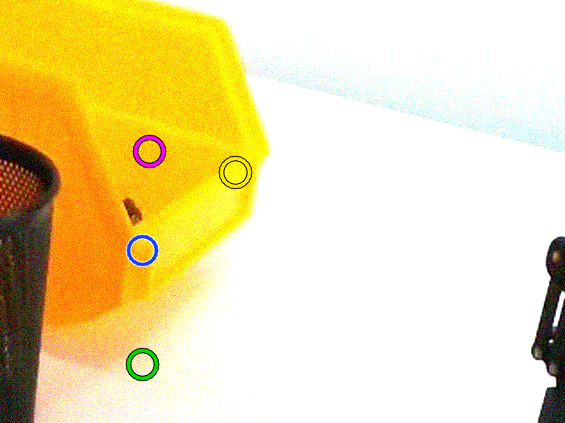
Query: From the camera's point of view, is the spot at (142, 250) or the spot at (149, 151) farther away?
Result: The spot at (149, 151) is deeper.
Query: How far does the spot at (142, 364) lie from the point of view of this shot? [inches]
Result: That's 18.5 inches.
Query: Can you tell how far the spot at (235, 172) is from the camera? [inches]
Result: That's 20.4 inches.
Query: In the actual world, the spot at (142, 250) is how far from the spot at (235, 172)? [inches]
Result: Somewhere around 3.7 inches.
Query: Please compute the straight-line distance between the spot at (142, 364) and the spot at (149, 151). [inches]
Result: approx 5.1 inches
